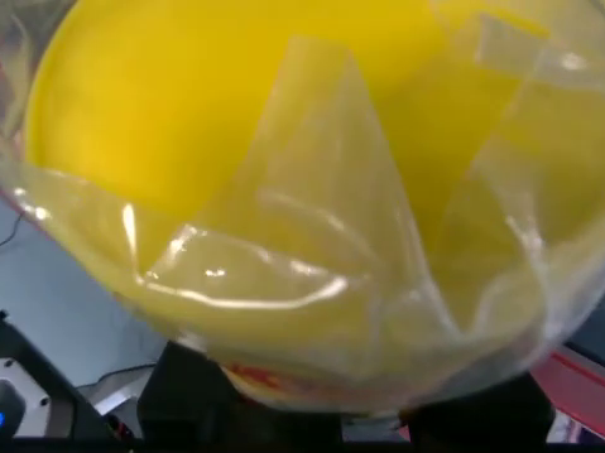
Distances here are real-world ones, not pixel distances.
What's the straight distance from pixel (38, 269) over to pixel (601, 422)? 147.5cm
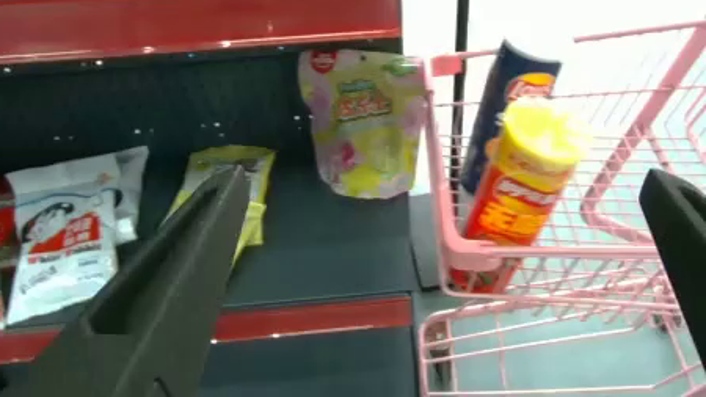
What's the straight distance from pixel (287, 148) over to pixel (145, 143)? 22.0cm
